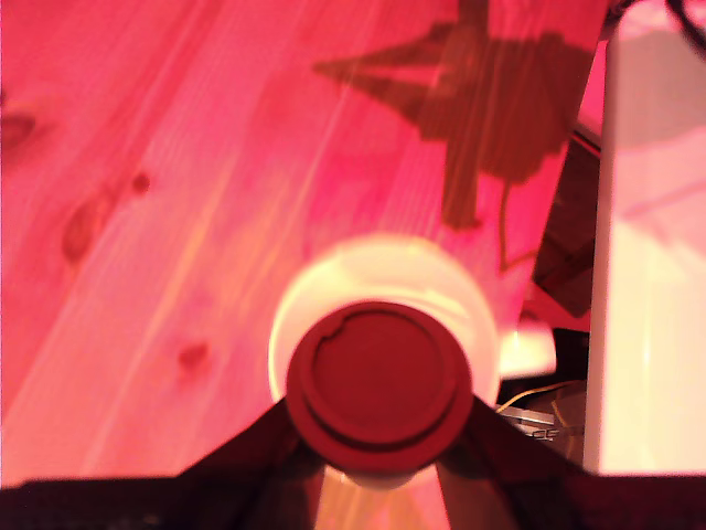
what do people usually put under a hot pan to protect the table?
a trivet

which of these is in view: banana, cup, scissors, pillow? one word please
cup

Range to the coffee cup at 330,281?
19.3 cm

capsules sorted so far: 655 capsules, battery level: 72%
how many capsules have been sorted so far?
655 capsules have been sorted so far.

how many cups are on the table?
just one

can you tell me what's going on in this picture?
a gripper is holding a round dark red object above a pale cup on a wooden table, with a dark shadow falling across the wood.

